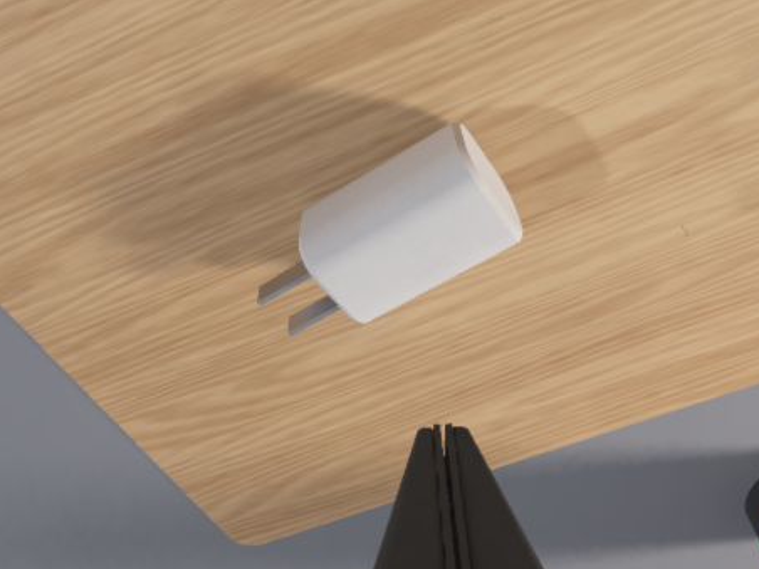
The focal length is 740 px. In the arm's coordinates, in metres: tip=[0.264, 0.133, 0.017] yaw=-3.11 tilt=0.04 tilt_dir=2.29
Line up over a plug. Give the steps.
Plug: at (400, 230)
Where the gripper would land: (419, 272)
Error right in the picture ~ -0.004 m
Error up in the picture ~ 0.012 m
Picture right, in the arm's axes = (cos(yaw), sin(yaw)) = (cos(-3.11), sin(-3.11)) = (-1.000, -0.032)
Picture up, in the arm's axes = (-sin(yaw), cos(yaw)) = (0.032, -1.000)
Move = error right * picture right + error up * picture up = -0.004 * (-1.000, -0.032) + 0.012 * (0.032, -1.000) = (0.004, -0.012) m
Target = tip + move = (0.264, 0.133) + (0.004, -0.012) = (0.268, 0.121) m
Distance to move = sqrt(0.004**2 + (-0.012)**2) = 0.013 m
Already lined up (within 0.02 m)? 0.013 < 0.02, so yes
